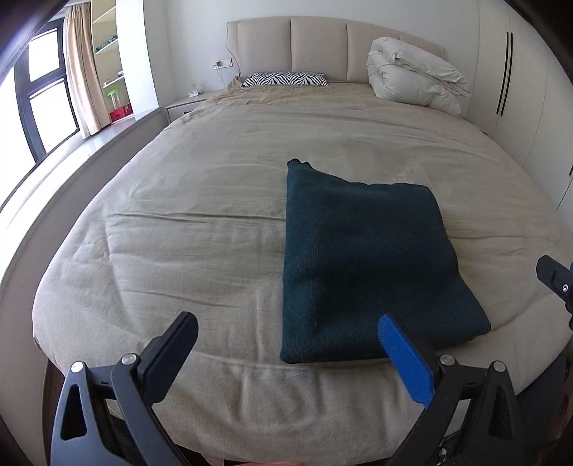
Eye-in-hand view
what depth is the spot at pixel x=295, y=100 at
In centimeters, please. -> 82.6 centimeters
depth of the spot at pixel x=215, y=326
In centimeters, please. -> 19.8 centimeters
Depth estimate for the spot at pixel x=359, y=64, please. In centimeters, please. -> 119.1 centimeters
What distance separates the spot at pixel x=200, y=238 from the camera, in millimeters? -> 273 millimeters
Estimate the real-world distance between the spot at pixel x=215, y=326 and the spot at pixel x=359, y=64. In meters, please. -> 1.905 meters
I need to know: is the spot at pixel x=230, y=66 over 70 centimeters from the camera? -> yes
